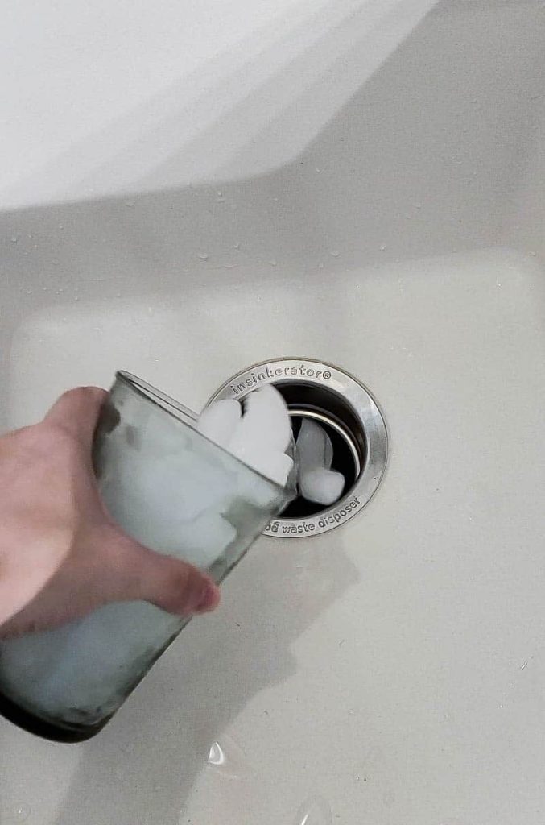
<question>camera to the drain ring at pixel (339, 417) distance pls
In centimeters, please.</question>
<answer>Roughly 69.4 cm from the viewpoint.</answer>
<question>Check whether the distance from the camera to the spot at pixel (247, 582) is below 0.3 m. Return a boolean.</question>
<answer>False</answer>
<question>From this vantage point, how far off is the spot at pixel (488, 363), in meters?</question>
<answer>Maybe 0.656 m.</answer>
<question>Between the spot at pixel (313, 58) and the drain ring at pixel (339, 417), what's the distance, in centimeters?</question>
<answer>I get 22.4 cm.</answer>
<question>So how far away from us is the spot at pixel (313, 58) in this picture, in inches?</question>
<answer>22.5 in, roughly.</answer>
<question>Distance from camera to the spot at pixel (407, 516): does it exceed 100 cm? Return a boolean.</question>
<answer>False</answer>
